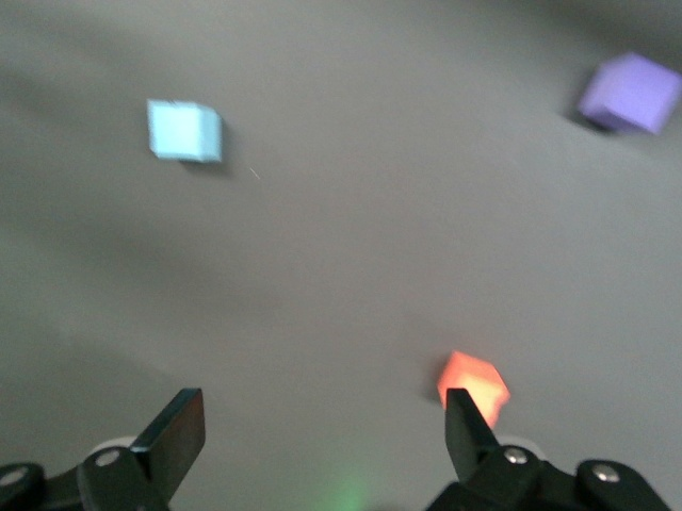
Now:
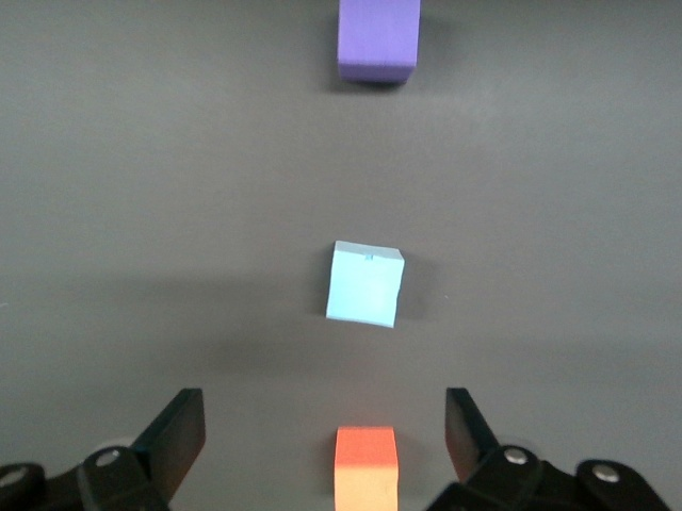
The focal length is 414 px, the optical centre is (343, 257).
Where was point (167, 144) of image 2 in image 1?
[438, 108]
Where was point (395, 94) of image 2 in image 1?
[611, 139]
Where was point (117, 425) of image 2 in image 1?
[300, 292]
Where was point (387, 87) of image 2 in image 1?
[606, 131]
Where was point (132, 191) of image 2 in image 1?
[396, 130]
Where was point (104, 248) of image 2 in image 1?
[356, 162]
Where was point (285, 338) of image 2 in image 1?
[452, 273]
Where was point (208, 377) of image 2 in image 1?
[384, 281]
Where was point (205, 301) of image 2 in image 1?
[409, 227]
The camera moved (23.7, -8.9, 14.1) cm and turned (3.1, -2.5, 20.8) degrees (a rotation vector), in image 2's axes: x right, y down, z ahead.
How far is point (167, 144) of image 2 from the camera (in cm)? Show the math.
Match in image 1: (438, 108)
Lens distortion: small
Corrected for the turn = (438, 108) rotated by (-3.1, 2.5, -20.8) degrees = (400, 105)
Shift in x = 400 - 167 = 233 px
Pixels from centre = 400 - 343 = 57 px
Depth = (focal length * move right - pixels from centre * move ahead) / shift = (414 * 23.7 - 57 * 14.1) / 233 = (9811.8 - 803.7) / 233 = 9008.1 / 233 = 38.7 cm
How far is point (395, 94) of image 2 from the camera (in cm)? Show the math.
Match in image 1: (611, 139)
Lens distortion: small
Corrected for the turn = (611, 139) rotated by (-3.1, 2.5, -20.8) degrees = (575, 69)
Shift in x = 575 - 395 = 180 px
Pixels from centre = 575 - 343 = 232 px
Depth = (focal length * move right - pixels from centre * move ahead) / shift = (414 * 23.7 - 232 * 14.1) / 180 = (9811.8 - 3271.2) / 180 = 6540.6 / 180 = 36.3 cm
